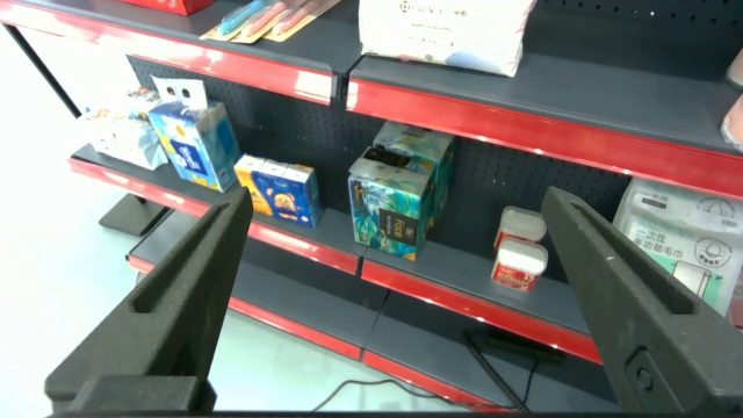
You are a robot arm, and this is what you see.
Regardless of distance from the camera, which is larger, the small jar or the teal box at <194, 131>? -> the teal box
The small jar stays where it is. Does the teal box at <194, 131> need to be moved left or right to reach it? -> right
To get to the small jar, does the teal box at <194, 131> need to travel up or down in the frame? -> down
